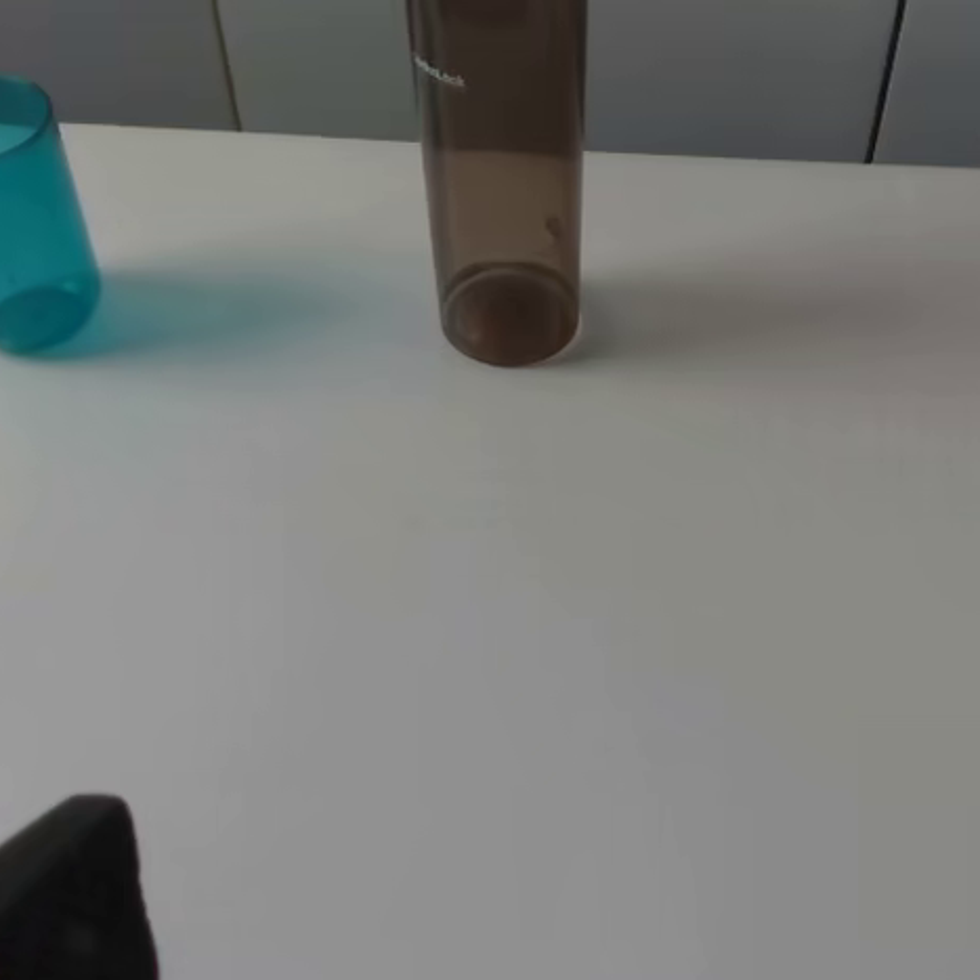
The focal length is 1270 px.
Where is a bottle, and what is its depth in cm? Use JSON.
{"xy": [498, 64], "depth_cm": 44.8}
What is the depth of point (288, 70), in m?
0.79
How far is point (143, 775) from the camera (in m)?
0.41
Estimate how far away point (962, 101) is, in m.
0.77
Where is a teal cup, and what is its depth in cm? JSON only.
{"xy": [5, 246], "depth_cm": 50.5}
